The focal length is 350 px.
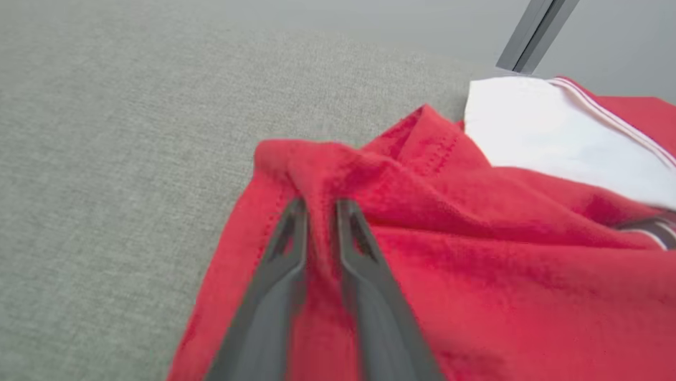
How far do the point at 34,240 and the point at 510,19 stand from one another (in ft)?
1.996

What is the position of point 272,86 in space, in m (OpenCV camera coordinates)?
(-0.039, -0.062, 0.208)

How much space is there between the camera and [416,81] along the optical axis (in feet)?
0.802

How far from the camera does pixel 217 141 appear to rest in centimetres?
16.6

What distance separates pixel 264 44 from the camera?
0.247 m

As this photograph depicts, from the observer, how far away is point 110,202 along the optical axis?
13.4 cm

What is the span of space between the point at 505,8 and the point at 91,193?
57.6cm

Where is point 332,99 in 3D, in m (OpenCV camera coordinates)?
(-0.003, -0.055, 0.208)

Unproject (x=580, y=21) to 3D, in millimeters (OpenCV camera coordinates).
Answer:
(362, -252, 513)

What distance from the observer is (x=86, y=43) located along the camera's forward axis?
0.212 m

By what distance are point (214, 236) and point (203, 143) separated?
0.054 meters

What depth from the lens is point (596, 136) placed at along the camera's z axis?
0.189m

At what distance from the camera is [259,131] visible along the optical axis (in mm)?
176

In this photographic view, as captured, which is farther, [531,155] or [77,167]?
[531,155]

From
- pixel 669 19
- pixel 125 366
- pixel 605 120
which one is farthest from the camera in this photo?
pixel 669 19

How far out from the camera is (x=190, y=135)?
0.544 ft

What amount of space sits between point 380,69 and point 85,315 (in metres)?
0.219

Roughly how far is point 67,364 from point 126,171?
76 mm

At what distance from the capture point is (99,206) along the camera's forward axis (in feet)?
0.432

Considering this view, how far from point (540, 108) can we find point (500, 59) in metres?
0.421

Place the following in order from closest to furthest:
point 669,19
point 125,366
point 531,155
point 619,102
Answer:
1. point 125,366
2. point 531,155
3. point 619,102
4. point 669,19

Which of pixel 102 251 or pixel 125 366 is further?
pixel 102 251

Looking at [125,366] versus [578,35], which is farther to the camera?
[578,35]
